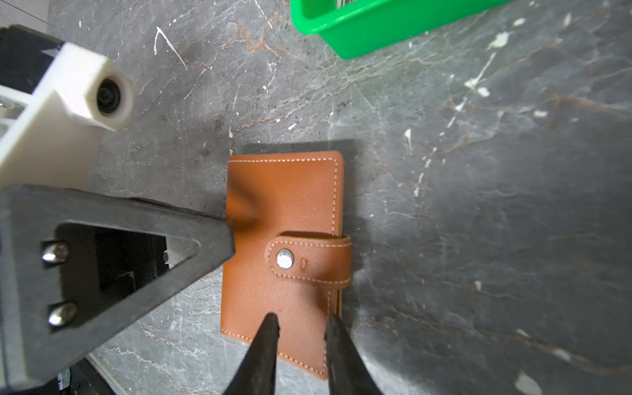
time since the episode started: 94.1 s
[request] Which lies at a shorter distance from the camera: the spot at pixel 179,300 or the green tray at 376,27?
[reply] the green tray at 376,27
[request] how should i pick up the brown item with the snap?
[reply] grip it gently across its narrower sides and keep the strap snapped shut while you lift it.
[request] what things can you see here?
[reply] there's a brown stitched leather-look case with a snap, part of a green plastic container, and a gripper, all over a dark marbled surface.
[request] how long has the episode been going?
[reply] 94.1 s
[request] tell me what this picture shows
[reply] a robot gripper is hovering over a small item with a snap strap lying on a grey, veined surface, with a green container at the top edge.
